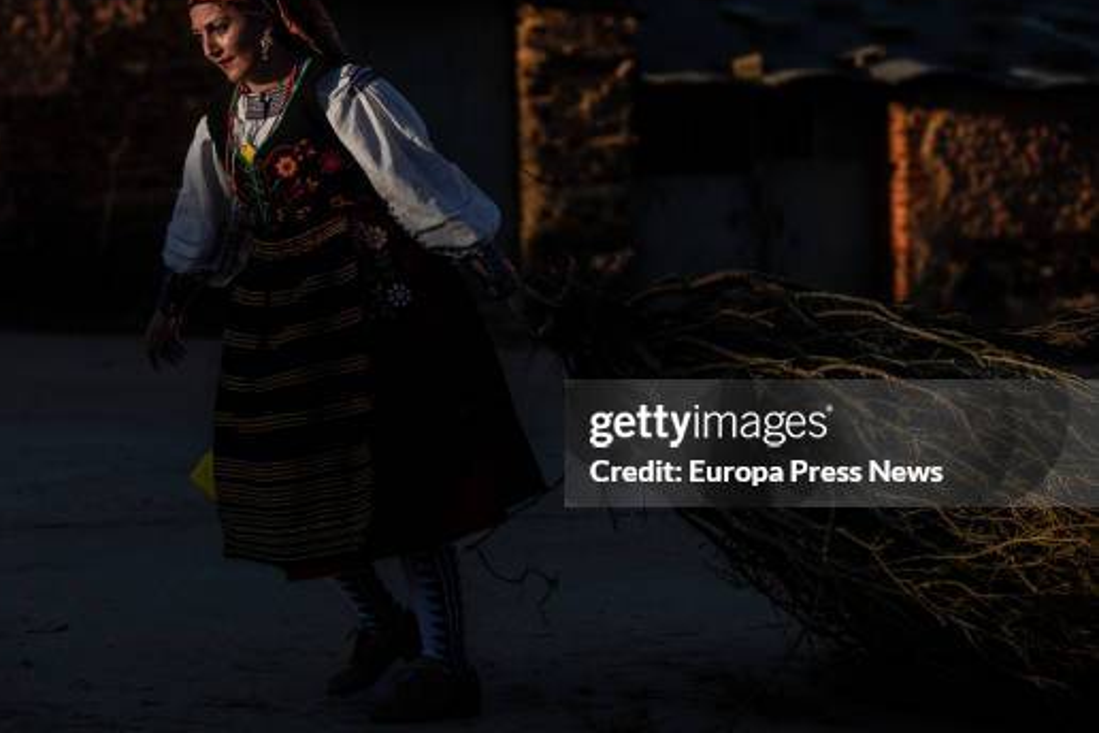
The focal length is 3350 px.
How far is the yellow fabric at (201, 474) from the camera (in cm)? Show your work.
Edge pixels: (206, 450), (210, 500)
Real size ≈ 10.2 cm
Size in pixels = √((210 − 206)² + (500 − 450)²) = 50 px
Depth = focal length × real size / size in pixels = 3350 × 10.2 / 50 = 683.4 cm
